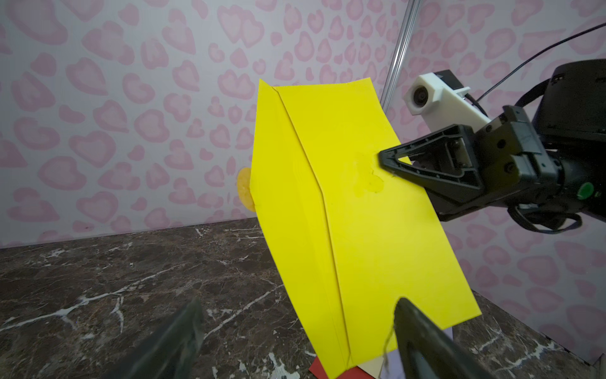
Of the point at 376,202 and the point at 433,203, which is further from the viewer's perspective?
the point at 433,203

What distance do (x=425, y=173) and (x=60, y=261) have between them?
0.615 m

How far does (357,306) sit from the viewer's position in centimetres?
13.4

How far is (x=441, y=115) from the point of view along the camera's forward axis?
22.2 cm

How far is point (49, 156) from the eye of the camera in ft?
1.367

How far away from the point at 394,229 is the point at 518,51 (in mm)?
751

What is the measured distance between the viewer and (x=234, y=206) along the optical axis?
0.679 m

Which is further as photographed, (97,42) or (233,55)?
(233,55)

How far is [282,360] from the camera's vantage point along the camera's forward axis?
32.9cm

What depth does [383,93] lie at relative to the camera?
835mm

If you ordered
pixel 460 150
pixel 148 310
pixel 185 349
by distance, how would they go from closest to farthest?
pixel 185 349 < pixel 460 150 < pixel 148 310

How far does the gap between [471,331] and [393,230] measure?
497 mm

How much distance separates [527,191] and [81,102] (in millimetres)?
665

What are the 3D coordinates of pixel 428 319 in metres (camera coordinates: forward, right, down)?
(0.079, 0.049, 0.046)

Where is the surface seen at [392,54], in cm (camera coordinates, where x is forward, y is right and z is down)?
(79.0, 35.9, -47.0)

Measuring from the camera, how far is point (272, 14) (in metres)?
0.542

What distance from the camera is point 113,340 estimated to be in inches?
12.05

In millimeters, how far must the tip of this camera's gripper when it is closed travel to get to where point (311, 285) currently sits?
54

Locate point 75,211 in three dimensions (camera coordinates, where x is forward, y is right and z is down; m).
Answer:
(0.468, -0.488, 0.046)

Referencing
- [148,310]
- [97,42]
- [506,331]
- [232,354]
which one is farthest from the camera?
[506,331]

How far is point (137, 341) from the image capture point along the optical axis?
311 mm

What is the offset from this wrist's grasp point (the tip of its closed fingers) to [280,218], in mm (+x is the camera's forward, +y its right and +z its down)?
(81, -14, -27)

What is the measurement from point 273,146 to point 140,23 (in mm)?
467

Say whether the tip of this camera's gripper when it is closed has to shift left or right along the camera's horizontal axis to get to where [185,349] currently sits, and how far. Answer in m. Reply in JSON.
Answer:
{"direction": "left", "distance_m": 0.042}

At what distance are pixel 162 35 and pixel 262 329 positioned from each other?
1.902ft

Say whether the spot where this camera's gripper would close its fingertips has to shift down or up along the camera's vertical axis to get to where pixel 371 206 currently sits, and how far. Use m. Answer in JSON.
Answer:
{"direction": "up", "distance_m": 0.038}

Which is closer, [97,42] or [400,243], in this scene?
[400,243]
